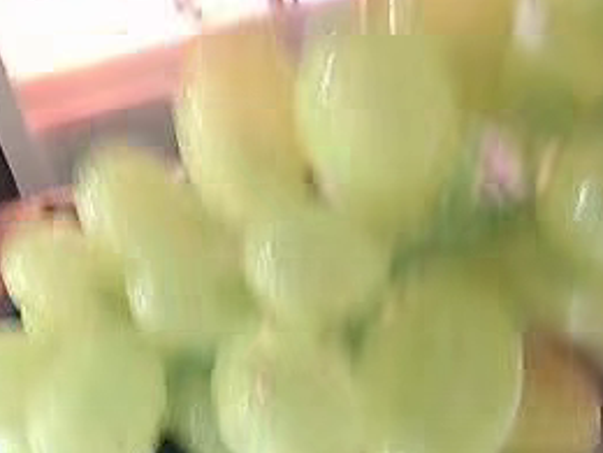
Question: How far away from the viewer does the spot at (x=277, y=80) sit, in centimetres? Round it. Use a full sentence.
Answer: Relative to the camera, the spot at (x=277, y=80) sits at a depth of 13 centimetres.

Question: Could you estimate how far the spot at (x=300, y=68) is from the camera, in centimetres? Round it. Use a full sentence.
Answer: The spot at (x=300, y=68) has a depth from the camera of 13 centimetres.

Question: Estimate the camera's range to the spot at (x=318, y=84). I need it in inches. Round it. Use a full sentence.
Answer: The spot at (x=318, y=84) has a depth from the camera of 5 inches.

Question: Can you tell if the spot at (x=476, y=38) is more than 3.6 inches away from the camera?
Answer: yes

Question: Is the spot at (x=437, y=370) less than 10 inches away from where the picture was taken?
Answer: yes

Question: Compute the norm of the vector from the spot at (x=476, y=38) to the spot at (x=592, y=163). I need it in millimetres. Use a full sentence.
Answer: A straight line from the spot at (x=476, y=38) to the spot at (x=592, y=163) would be 24 millimetres long.

